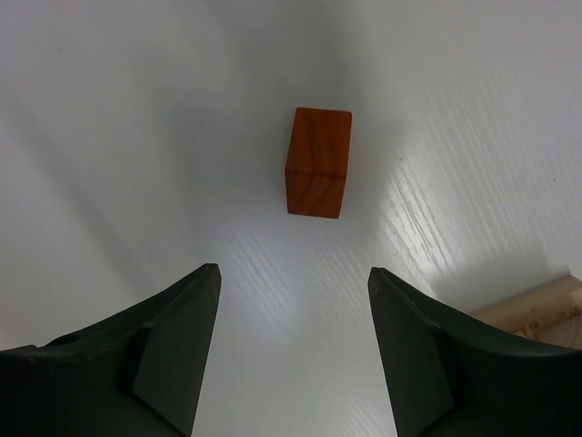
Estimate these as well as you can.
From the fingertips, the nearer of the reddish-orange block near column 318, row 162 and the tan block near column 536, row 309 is the reddish-orange block.
